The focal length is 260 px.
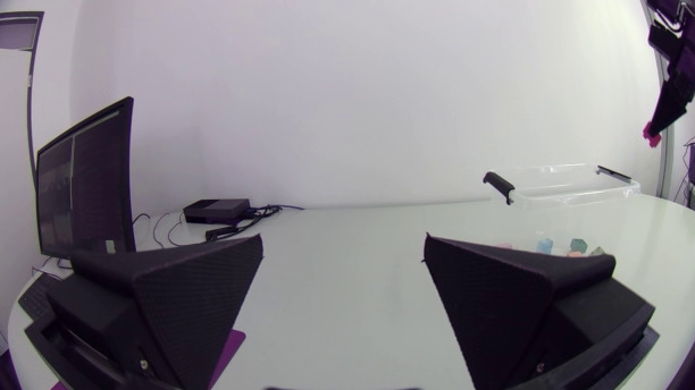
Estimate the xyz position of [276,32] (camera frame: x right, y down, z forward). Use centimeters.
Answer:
(-23.8, -54.2, 71.4)

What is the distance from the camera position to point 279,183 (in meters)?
0.87

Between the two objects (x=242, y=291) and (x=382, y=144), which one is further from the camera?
(x=382, y=144)

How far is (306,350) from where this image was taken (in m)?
0.30

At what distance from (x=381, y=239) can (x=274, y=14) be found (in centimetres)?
79.7

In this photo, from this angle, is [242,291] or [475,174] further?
[475,174]

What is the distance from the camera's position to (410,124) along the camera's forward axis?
0.74 m

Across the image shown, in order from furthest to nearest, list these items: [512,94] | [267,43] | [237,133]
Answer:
[237,133] → [267,43] → [512,94]

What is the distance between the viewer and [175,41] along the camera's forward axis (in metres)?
0.77

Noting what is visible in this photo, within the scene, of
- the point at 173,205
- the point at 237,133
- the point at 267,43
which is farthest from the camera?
the point at 173,205

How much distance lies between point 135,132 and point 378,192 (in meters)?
1.20

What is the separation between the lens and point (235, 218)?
2.579 feet

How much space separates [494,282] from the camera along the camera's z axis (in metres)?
0.06

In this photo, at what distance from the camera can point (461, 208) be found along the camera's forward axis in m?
0.73

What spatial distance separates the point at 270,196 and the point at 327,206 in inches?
8.31

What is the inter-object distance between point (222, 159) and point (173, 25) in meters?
0.68

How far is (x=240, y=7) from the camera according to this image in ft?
2.29

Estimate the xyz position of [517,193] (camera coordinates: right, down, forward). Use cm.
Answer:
(22.3, 0.2, 28.6)

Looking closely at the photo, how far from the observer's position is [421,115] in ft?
2.39

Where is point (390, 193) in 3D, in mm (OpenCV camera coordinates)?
(137, -5, 819)

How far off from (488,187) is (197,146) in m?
1.08

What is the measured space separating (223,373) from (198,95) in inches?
37.10

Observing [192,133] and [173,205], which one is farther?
[173,205]
